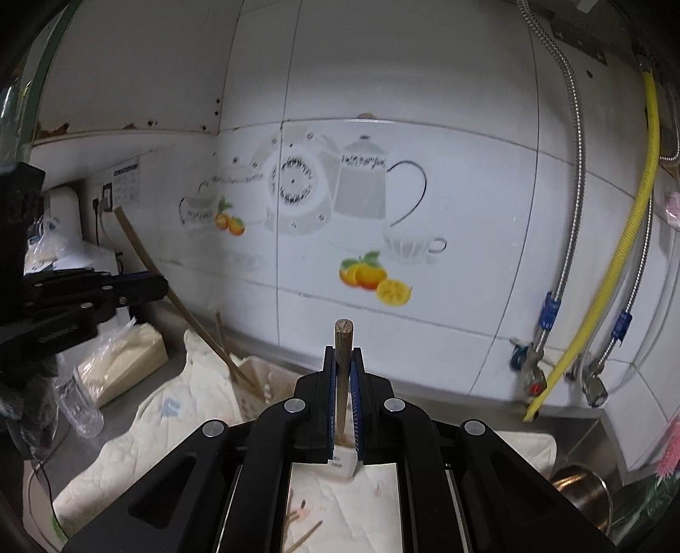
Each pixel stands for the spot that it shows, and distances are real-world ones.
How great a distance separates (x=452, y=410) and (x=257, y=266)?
1.252 feet

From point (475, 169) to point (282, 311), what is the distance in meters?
0.35

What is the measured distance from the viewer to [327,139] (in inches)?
11.57

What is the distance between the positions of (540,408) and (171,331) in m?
0.76

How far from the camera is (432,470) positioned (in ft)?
0.16

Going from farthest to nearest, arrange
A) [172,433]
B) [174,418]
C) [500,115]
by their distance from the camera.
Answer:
[174,418]
[172,433]
[500,115]

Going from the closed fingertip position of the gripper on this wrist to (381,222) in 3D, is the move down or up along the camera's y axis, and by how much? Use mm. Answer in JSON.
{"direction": "up", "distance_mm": 119}

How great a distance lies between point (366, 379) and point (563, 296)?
12.86 inches

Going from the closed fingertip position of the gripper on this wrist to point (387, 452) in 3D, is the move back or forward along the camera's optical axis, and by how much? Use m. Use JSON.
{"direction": "back", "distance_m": 0.064}

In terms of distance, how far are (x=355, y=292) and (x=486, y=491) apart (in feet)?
1.06

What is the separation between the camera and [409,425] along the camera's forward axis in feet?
0.22

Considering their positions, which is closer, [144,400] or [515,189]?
[515,189]

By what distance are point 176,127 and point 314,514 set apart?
567 millimetres

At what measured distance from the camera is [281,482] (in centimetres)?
4.9

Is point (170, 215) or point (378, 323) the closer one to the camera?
point (378, 323)

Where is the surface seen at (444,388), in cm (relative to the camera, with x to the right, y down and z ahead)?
(16.5, 15.5, 36.7)

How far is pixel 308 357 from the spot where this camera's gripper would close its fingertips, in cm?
31.3

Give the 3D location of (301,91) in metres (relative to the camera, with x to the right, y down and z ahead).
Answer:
(-0.052, -0.267, 0.277)

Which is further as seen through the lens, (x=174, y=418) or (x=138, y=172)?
(x=138, y=172)

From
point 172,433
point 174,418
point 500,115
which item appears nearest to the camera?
point 500,115

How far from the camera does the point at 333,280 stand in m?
0.36

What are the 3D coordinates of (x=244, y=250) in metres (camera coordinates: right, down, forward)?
(-0.153, -0.062, 0.399)

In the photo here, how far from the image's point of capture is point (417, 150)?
26.5 centimetres

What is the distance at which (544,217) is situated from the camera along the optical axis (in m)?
0.24

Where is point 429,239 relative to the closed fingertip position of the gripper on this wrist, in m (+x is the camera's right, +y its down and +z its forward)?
(0.107, -0.097, 0.171)

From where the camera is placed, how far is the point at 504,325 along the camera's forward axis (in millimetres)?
301

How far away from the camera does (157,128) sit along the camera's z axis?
23.1 centimetres
